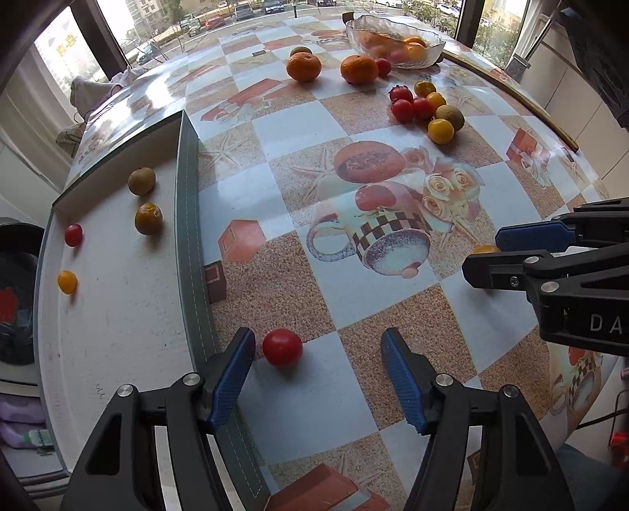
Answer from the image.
**Question:** From the red cherry tomato @ <282, 347>, how far is the white tray @ <118, 315>?
A) 12.5 inches
B) 19.6 inches
C) 8.0 inches
D) 5.1 inches
**Answer:** D)

**Question:** please estimate depth for the white tray @ <118, 315>
A) 1.1 inches
B) 10.9 inches
C) 5.1 inches
D) 2.4 inches
**Answer:** C)

**Question:** Calculate the distance from the spot at pixel <369, 286> to the spot at pixel <403, 446>.
A) 5.8 inches
B) 3.7 inches
**Answer:** B)

**Question:** Which has the lower depth value, the red cherry tomato @ <282, 347> or the spot at pixel <209, 121>?
A) the red cherry tomato @ <282, 347>
B) the spot at pixel <209, 121>
**Answer:** A)

**Question:** Taking depth into account, what's the distance between the spot at pixel <408, 91> and the spot at pixel <400, 363>?
A) 8.6 inches
B) 4.4 inches
**Answer:** A)

**Question:** Can you tell me which is farther away, the spot at pixel <400, 363> or the spot at pixel <369, 286>?
A) the spot at pixel <369, 286>
B) the spot at pixel <400, 363>
**Answer:** A)

**Question:** Tell me how far into the scene the spot at pixel <403, 446> sits, measured from the camera.
A) 1.5 inches
B) 3.9 inches
C) 2.4 inches
**Answer:** B)

**Question:** Estimate the distance from the camera to the spot at pixel <383, 224>.
A) 1.5 inches
B) 2.9 inches
C) 11.0 inches
D) 5.6 inches
**Answer:** D)

